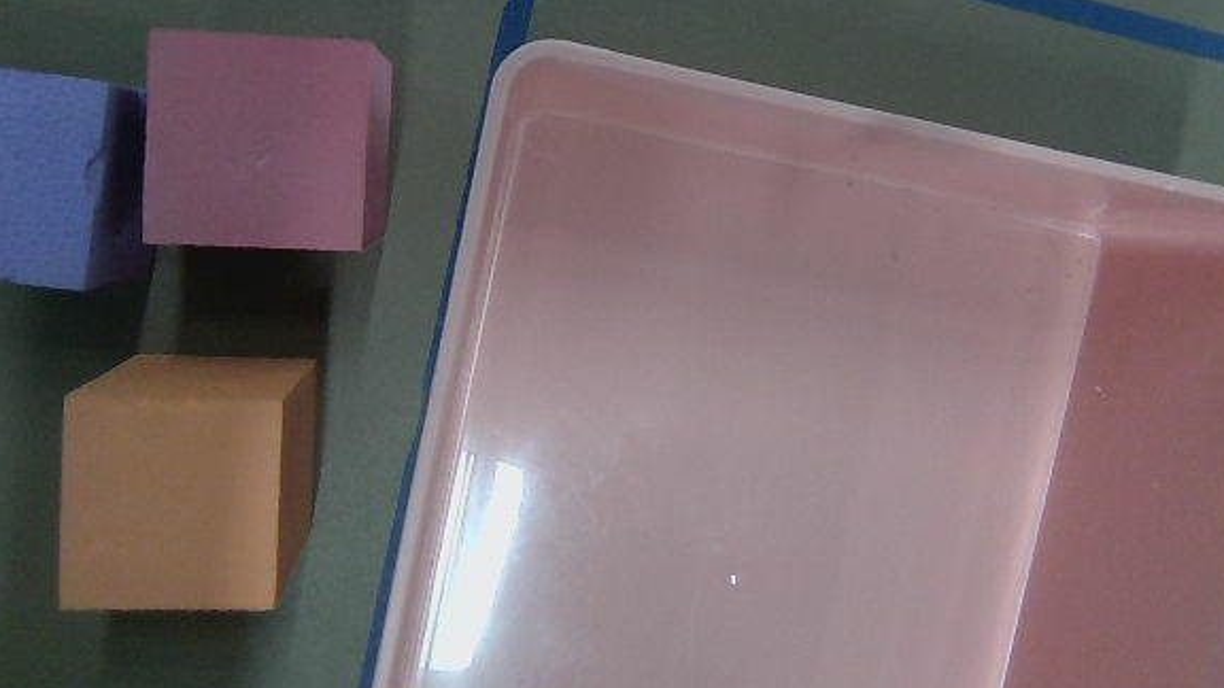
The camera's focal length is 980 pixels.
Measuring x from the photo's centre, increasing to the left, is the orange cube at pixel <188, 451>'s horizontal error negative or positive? positive
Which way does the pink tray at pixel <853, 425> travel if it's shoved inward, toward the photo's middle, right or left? left
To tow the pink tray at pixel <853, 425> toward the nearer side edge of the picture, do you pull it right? yes
